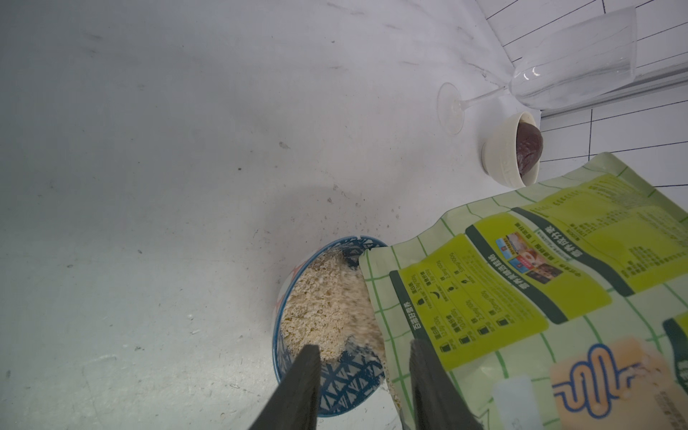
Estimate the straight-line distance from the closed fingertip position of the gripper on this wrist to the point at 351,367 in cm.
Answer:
12.3

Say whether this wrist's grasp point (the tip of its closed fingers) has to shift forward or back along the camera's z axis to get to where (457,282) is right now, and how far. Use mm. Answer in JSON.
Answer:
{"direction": "forward", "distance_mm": 55}

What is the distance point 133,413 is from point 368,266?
0.539ft

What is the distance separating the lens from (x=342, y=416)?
9.47 inches

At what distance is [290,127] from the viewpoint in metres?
0.20

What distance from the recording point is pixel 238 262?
0.580 ft

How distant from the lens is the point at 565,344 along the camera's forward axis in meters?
0.11

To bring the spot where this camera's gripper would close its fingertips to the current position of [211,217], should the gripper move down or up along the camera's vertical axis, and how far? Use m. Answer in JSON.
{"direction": "up", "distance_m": 0.048}

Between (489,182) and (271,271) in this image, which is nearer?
(271,271)

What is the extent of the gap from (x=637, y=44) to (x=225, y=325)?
1.252ft

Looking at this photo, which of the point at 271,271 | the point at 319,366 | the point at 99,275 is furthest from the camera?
the point at 271,271

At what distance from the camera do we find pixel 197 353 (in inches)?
6.38

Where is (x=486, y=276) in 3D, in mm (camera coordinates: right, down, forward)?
(81, 35, 146)

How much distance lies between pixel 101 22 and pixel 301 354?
7.55 inches

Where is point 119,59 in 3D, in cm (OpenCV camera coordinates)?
(-13.1, -8.2, 13.5)

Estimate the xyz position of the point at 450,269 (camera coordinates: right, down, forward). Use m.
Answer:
(0.065, 0.034, 0.159)

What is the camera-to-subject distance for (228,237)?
0.17 metres

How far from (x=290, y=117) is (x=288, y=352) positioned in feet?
0.56

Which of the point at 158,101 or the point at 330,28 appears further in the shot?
the point at 330,28

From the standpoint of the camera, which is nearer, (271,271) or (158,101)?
(158,101)

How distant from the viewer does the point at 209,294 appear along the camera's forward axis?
16.6 centimetres

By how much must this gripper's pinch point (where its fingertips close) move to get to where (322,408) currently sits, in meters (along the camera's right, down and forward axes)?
(-0.020, 0.071, 0.067)

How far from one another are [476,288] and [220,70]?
0.21 meters

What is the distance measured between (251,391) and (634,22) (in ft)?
1.34

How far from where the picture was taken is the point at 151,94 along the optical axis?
0.14 metres

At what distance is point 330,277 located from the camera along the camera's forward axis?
20.2cm

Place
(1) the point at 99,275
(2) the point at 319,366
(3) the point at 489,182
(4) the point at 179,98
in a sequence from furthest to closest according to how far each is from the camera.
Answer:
(3) the point at 489,182
(4) the point at 179,98
(1) the point at 99,275
(2) the point at 319,366
